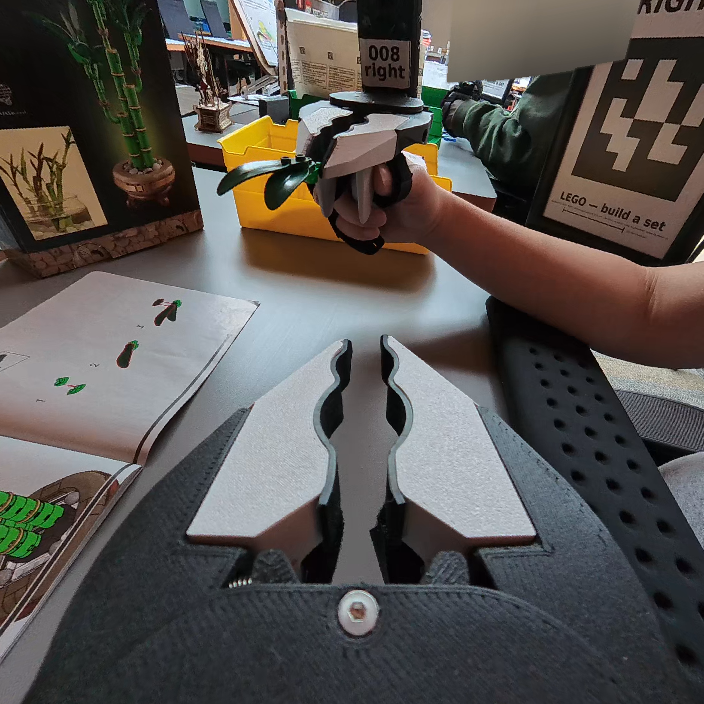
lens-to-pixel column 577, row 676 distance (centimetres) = 4.0
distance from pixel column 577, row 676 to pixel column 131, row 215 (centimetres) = 48.5
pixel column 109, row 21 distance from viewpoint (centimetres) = 32.7
